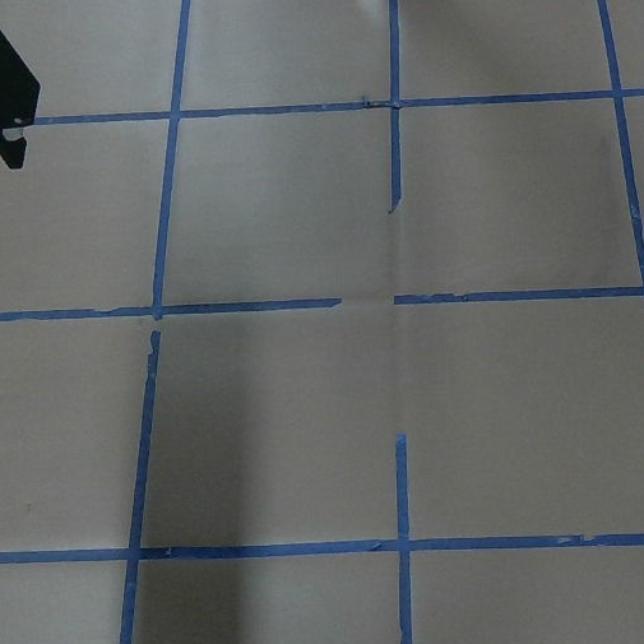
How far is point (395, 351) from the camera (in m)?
0.86
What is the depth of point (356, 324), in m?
0.87
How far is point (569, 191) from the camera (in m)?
0.93
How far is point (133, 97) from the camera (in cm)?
100.3
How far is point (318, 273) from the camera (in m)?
0.90
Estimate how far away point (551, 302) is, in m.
0.87
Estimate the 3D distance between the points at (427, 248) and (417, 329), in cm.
9.1
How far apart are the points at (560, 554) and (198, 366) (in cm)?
38.0
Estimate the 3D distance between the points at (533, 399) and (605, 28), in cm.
45.0
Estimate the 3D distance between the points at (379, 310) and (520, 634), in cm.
32.5
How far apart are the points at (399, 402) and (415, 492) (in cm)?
8.7
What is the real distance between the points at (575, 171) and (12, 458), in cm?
62.9
